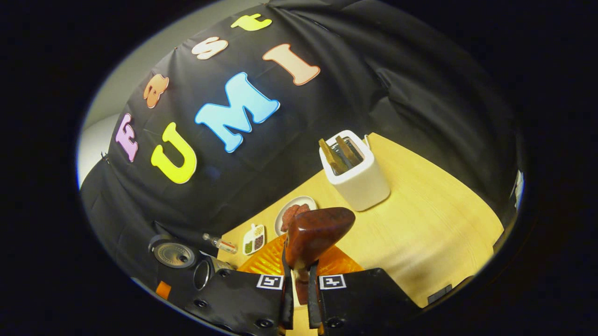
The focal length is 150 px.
Input: What is the distance between the holder near (x=355, y=172) and the spoon near (x=317, y=231), measured point to point, in millimeters?
Output: Around 257 millimetres.
Input: distance camera point (x=298, y=242)
Measure in millimeters.
Output: Around 70 millimetres.
Input: Point (x=286, y=101) and point (x=268, y=218): distance, in millimeters?
Output: Around 626 millimetres.
Input: Compute the depth of the holder near (x=355, y=172) in camera coordinates. Measure in millimeters.
Output: Around 299 millimetres.
Input: Is it point (x=282, y=150) or the spoon near (x=317, y=231) that's farther from the camera?
Output: Point (x=282, y=150).
Input: Where along the depth axis is point (x=268, y=218), counting from the camera, in millimeters?
Output: Around 671 millimetres.
